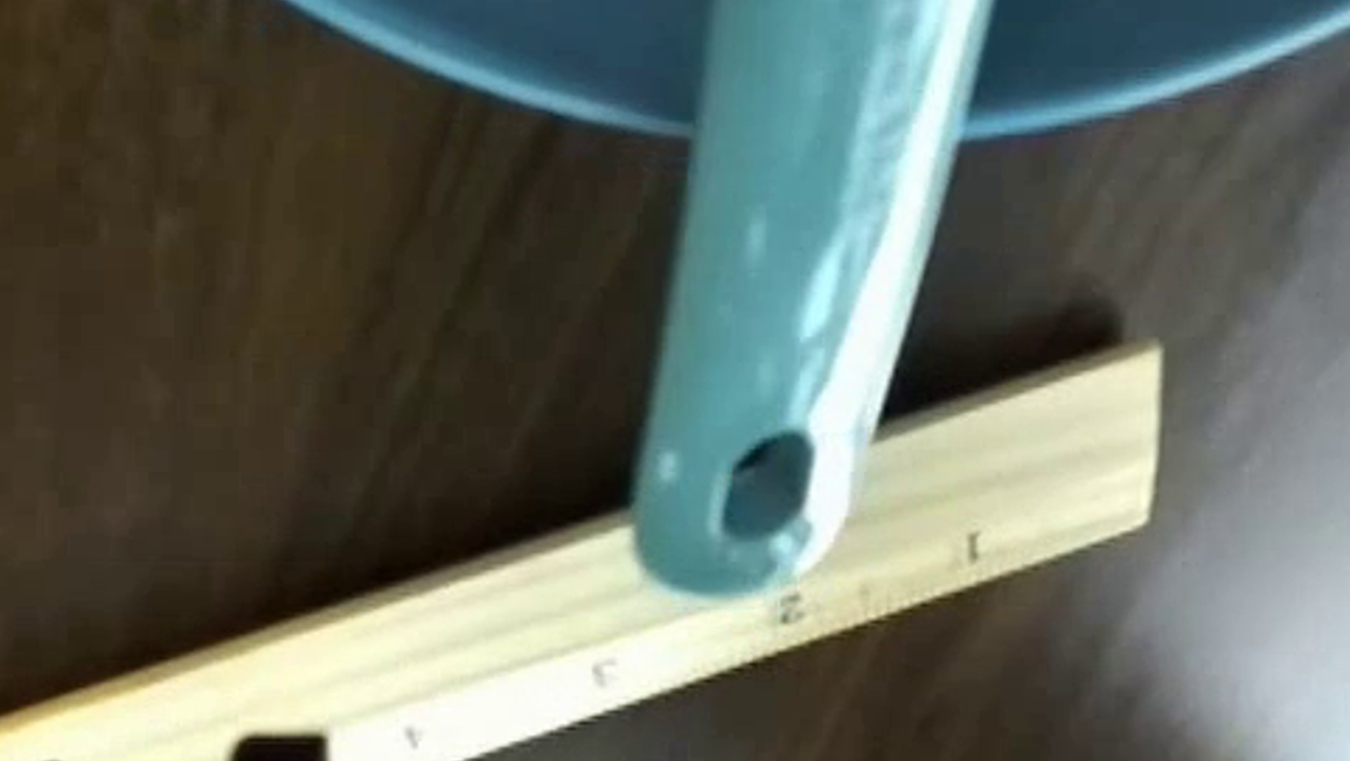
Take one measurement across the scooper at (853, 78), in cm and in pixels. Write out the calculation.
Physical size ≈ 1.9 cm
Endpoints: (705, 51), (970, 100)
Size in pixels = √((970 − 705)² + (100 − 51)²) = 269 px
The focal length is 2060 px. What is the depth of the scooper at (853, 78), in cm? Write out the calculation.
Depth = focal length × physical size / size in pixels = 2060 × 1.9 / 269 = 14.6 cm
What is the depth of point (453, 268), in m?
0.224
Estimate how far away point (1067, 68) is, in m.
0.155
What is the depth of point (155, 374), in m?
0.222
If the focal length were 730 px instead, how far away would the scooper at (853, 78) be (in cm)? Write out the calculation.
Depth = focal length × physical size / size in pixels = 730 × 1.9 / 269 = 5.2 cm
